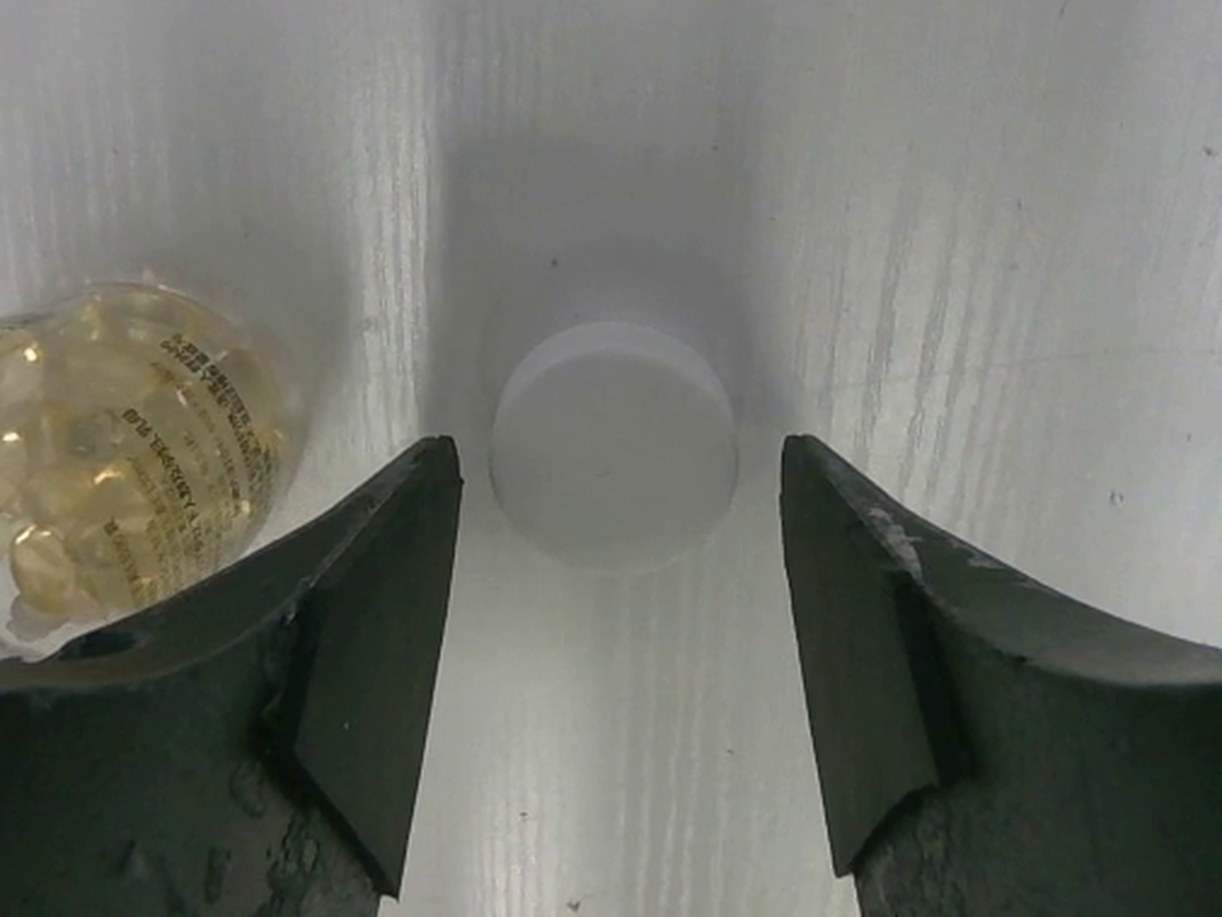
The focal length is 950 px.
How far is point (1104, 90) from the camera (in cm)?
13.9
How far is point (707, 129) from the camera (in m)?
0.143
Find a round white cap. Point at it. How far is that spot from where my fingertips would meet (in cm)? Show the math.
Where the fingertips would meet: at (614, 456), depth: about 14.9 cm
Round white cap: at (615, 443), depth: about 14.4 cm
Ahead = object depth - fingertip depth = 14.4 - 14.9 = -0.5 cm
Right of the fingertips: about 0.0 cm
Down from the fingertips: about -0.3 cm
Straight-line distance = sqrt(ahead^2 + right^2 + down^2) = sqrt((-0.5)^2 + 0.0^2 + (-0.3)^2) = 0.6 cm
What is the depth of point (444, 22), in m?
0.139
